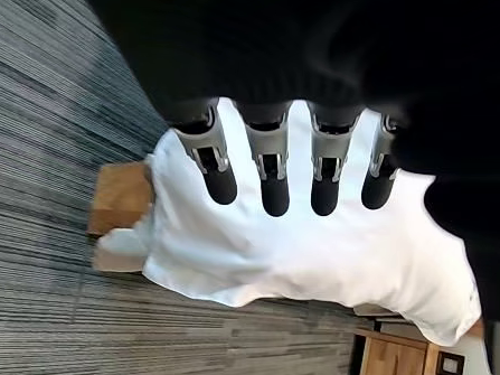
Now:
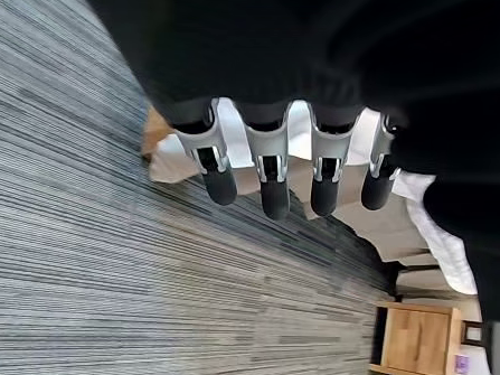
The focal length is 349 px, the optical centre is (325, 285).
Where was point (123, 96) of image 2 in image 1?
[64, 173]
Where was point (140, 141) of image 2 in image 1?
[86, 218]
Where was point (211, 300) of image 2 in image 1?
[171, 367]
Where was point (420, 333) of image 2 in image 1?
[395, 365]
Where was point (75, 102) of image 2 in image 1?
[7, 186]
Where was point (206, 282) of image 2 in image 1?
[164, 350]
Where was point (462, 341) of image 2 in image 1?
[438, 373]
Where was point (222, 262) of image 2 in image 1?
[183, 325]
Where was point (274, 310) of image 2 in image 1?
[242, 361]
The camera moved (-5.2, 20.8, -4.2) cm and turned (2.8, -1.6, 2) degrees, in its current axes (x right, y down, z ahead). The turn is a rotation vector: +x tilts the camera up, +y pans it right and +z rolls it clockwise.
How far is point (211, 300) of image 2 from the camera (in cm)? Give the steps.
Match in image 1: (171, 367)
Lens distortion: small
Corrected for the turn = (171, 367) rotated by (-2.8, 1.6, -2) degrees = (184, 389)
Parallax in y = 389 − 300 = 89 px
Pixels from centre = 389 − 285 = 104 px
Depth = (focal length × move down − pixels from centre × move ahead) / parallax = (349 × 20.8 − 104 × (-4.2)) / 89 = (7259.2 − (-436.8)) / 89 = 7696 / 89 = 86.5 cm
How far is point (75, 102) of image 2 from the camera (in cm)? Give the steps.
Match in image 1: (7, 186)
Lens distortion: small
Corrected for the turn = (7, 186) rotated by (-2.8, 1.6, -2) degrees = (25, 217)
Parallax in y = 217 − 102 = 115 px
Pixels from centre = 217 − 285 = -68 px
Depth = (focal length × move down − pixels from centre × move ahead) / parallax = (349 × 20.8 − (-68) × (-4.2)) / 115 = (7259.2 − 285.6) / 115 = 6973.6 / 115 = 60.6 cm
